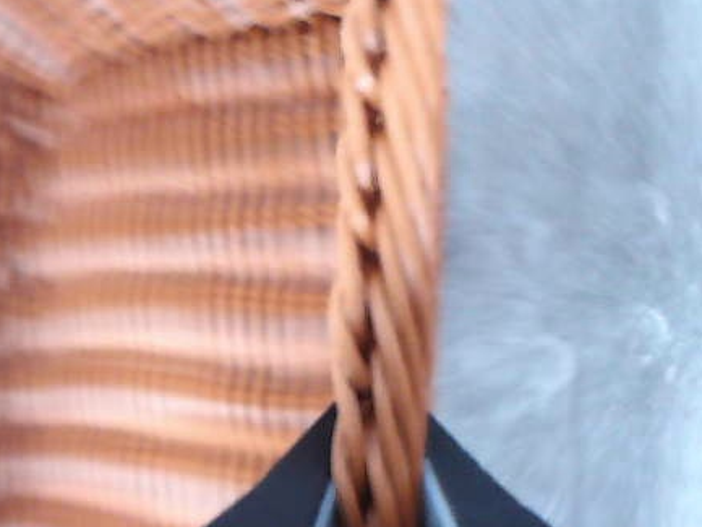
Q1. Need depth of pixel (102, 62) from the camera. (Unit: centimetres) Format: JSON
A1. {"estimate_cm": 20.9}

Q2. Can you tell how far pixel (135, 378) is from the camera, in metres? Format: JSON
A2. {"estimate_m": 0.192}

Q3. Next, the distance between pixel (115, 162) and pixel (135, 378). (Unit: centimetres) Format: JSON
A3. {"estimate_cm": 5.8}

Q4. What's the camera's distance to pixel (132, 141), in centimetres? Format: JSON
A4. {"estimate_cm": 19.8}

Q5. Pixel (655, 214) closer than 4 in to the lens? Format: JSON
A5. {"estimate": false}

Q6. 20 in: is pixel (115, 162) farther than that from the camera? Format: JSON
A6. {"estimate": false}

